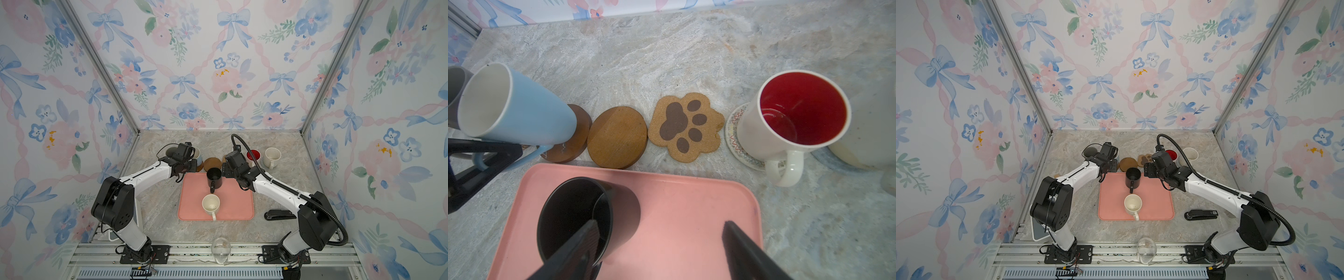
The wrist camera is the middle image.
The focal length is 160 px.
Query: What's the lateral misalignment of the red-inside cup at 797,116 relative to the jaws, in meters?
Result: 0.190 m to the right
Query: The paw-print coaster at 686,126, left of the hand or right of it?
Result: right
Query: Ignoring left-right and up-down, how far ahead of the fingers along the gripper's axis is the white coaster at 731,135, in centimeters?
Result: 15.8 cm
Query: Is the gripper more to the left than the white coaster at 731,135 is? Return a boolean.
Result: true
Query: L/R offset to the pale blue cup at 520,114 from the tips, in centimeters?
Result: 15.5 cm to the left
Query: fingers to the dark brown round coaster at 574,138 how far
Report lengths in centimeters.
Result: 25.0 cm
